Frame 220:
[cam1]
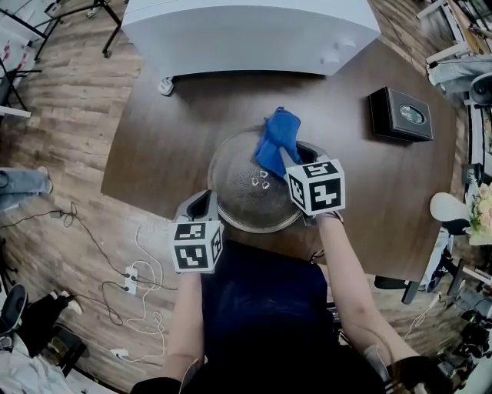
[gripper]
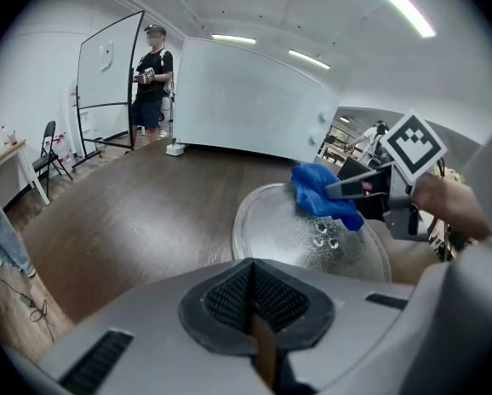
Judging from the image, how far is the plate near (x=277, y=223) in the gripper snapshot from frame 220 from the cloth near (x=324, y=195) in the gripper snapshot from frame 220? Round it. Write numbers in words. Twelve centimetres
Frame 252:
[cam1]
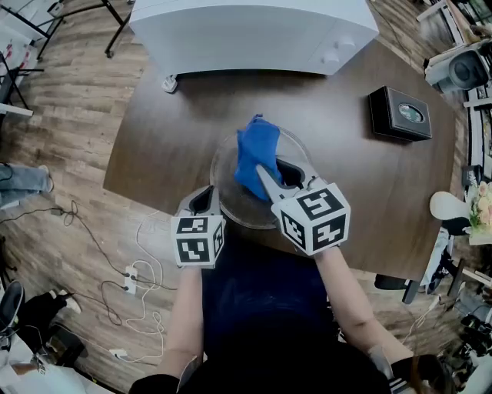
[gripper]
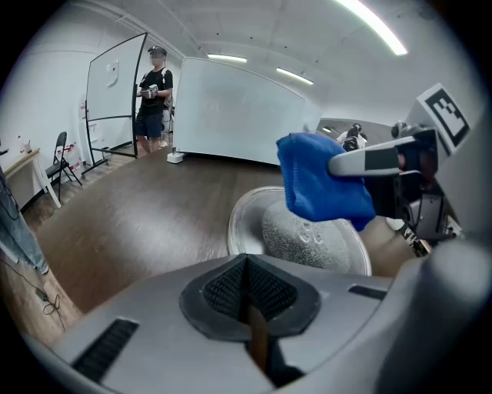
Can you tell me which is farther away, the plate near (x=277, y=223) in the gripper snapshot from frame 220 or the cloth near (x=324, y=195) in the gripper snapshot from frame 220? The cloth
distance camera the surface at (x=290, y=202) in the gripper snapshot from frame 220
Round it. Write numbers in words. Twenty-one centimetres
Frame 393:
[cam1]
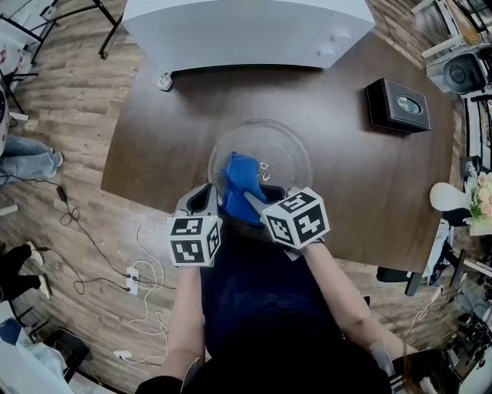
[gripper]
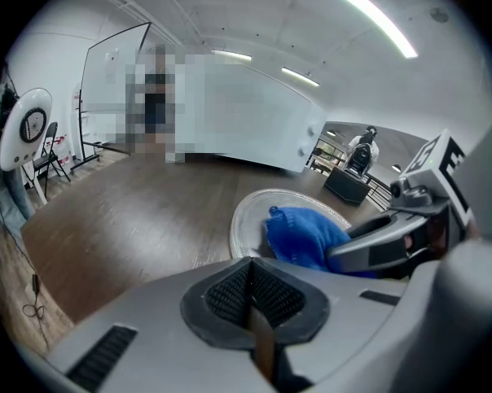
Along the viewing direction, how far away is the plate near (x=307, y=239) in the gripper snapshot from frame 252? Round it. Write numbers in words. Sixteen centimetres
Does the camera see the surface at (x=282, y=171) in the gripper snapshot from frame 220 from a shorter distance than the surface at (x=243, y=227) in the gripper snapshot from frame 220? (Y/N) N
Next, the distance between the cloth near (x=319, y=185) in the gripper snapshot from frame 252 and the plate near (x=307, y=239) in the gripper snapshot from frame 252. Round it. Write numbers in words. Nine centimetres
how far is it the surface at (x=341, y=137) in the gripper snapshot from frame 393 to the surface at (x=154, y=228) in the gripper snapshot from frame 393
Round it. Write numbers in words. Six hundred twenty-eight centimetres
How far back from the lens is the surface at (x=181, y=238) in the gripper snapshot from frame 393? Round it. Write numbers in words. Twelve centimetres
